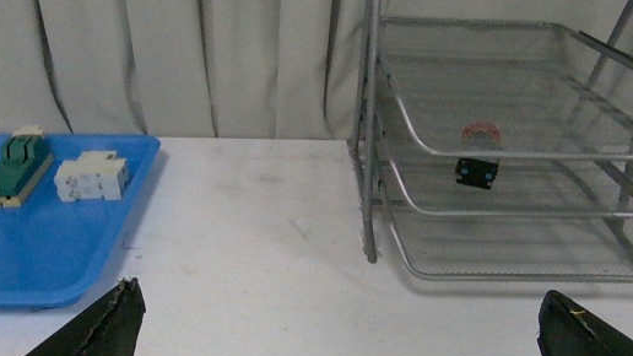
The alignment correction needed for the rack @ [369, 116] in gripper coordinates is 7.5 centimeters to the right and 12.4 centimeters down.
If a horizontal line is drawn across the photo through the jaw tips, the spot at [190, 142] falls above it.
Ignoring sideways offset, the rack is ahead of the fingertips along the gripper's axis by 39.3 centimeters.
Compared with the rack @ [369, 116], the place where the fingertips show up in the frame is lower.
